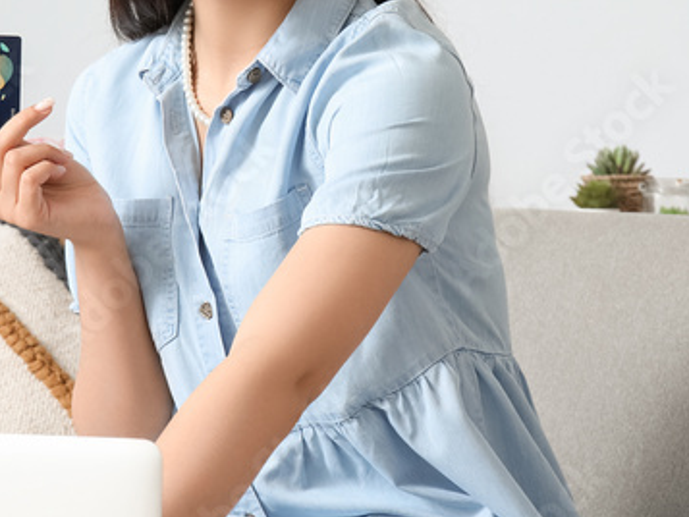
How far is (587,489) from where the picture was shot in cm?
190

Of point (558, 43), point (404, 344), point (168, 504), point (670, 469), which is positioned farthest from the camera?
point (558, 43)

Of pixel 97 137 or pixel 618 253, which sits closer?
pixel 97 137

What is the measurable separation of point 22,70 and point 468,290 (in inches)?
69.8

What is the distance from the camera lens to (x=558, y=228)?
201 centimetres

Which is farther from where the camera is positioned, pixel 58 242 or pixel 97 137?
pixel 58 242

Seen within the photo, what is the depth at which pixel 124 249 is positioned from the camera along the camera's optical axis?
1.51m

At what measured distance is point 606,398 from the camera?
1.91 m

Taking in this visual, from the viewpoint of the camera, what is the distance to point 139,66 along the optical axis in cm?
161

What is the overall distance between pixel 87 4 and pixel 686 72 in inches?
37.9

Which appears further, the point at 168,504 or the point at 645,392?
the point at 645,392

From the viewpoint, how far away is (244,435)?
1251mm

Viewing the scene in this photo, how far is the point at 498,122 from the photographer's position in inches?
109

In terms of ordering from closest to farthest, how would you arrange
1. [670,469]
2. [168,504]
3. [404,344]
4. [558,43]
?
[168,504] → [404,344] → [670,469] → [558,43]

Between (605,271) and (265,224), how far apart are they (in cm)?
55

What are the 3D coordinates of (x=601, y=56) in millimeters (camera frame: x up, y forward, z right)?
(264, 2689, 336)

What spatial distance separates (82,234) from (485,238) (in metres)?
0.30

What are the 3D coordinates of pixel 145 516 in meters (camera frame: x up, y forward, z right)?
(-0.12, 0.99, -0.10)

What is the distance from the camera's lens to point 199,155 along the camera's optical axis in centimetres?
156

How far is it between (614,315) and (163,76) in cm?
55

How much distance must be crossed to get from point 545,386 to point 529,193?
837 mm

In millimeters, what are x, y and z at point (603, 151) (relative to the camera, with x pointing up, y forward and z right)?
(136, 2610, 328)

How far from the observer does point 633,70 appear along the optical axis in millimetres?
2666
